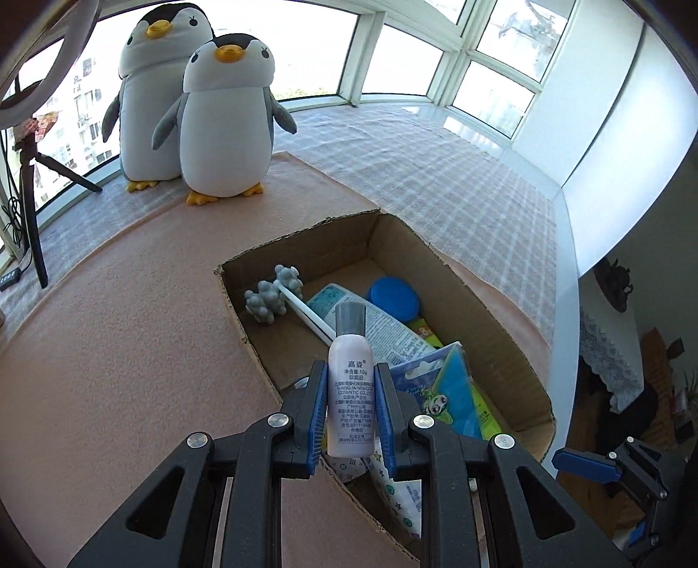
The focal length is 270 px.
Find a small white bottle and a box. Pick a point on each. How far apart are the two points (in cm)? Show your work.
Small white bottle: at (350, 361), depth ~ 11.2 cm
Box: at (352, 251), depth ~ 26.8 cm
Offset across the image ~ 7.4 cm
Depth offset = 26.8 - 11.2 = 15.6 cm
Distance = sqrt(offset across the image**2 + depth offset**2) = sqrt(7.4**2 + 15.6**2) = 17.3 cm
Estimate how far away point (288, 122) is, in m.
0.270
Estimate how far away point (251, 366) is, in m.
0.201
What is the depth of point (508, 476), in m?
0.051
